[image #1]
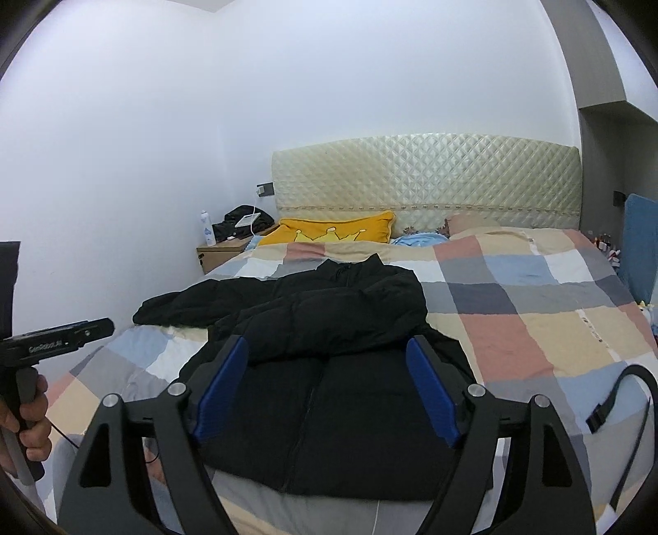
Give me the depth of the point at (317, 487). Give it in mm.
239
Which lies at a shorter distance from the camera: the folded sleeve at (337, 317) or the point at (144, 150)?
folded sleeve at (337, 317)
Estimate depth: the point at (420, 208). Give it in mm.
1149
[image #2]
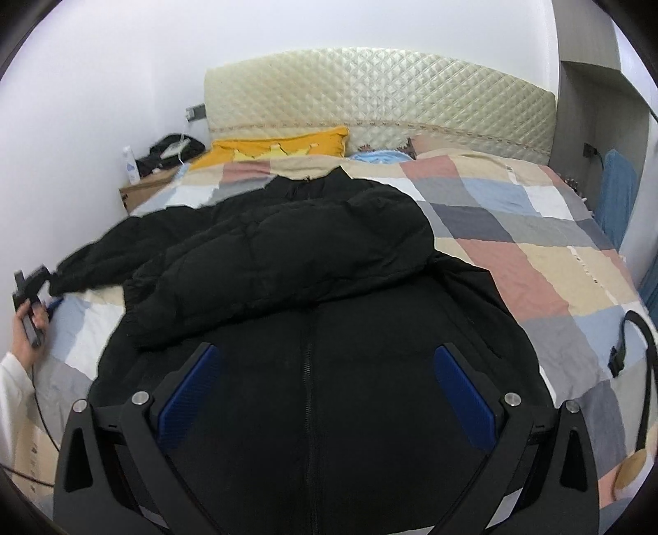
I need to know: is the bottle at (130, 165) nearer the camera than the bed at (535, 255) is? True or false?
false
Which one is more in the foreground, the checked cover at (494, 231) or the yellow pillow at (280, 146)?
checked cover
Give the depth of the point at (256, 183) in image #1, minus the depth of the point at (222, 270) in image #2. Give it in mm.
1337
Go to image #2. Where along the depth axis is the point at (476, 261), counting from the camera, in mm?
431
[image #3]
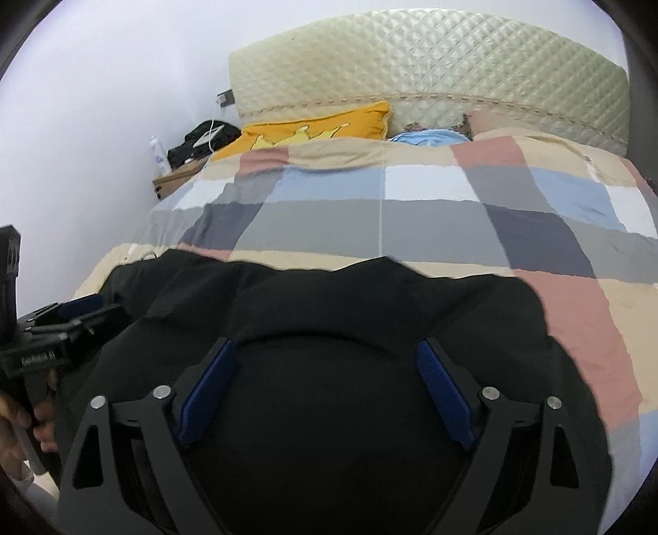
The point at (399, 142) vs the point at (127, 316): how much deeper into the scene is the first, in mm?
448
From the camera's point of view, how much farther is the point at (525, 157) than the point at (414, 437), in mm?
335
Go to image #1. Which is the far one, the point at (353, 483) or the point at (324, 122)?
point at (324, 122)
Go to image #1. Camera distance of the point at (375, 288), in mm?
556
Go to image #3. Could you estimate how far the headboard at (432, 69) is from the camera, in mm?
587
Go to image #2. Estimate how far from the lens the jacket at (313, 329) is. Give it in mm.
272
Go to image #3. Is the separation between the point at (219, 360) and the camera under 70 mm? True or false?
false
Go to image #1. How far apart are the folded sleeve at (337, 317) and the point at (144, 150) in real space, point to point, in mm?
1402
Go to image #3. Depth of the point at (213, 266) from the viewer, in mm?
163
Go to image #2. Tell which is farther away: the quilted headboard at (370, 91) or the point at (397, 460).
quilted headboard at (370, 91)
